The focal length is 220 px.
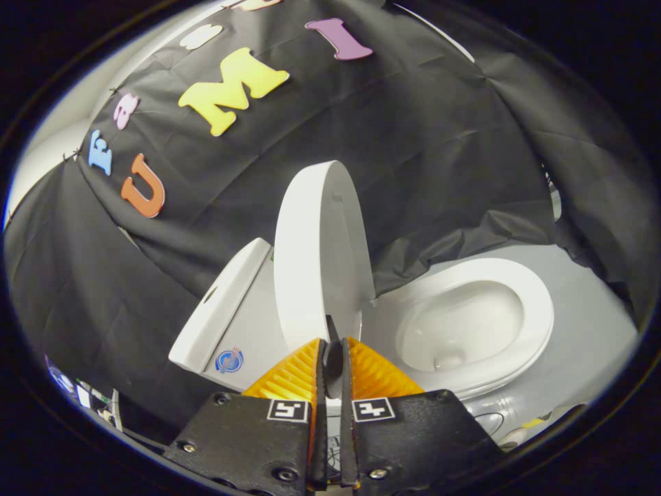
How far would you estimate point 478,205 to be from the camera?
33.38 inches

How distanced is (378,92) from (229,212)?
0.865 meters

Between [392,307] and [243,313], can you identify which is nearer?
[243,313]

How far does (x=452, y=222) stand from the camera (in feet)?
3.155

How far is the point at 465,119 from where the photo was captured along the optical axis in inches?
23.85

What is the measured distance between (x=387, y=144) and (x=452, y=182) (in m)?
0.341

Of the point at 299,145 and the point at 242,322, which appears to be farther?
the point at 299,145

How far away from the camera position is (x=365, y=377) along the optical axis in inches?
3.48

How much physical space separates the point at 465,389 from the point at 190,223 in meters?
1.232

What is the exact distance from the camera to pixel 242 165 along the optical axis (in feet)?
2.651

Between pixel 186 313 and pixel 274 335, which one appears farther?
pixel 186 313

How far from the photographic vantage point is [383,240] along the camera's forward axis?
1.071 metres

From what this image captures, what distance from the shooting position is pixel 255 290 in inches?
16.13

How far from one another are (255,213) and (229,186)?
184 mm

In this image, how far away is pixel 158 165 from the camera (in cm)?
74.5

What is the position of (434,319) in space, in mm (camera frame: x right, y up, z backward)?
(232, -185, -436)

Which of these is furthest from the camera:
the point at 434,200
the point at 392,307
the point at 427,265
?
the point at 427,265

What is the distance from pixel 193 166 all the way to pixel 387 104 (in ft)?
2.834

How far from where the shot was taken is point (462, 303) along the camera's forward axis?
405 millimetres

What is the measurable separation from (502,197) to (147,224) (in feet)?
5.956

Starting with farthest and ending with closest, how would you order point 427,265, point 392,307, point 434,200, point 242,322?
point 427,265 > point 434,200 > point 392,307 > point 242,322

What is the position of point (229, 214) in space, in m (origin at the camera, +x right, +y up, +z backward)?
(-0.465, 0.177, -0.940)

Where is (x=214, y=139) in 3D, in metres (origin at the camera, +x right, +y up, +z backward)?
(-0.483, 0.516, -0.719)
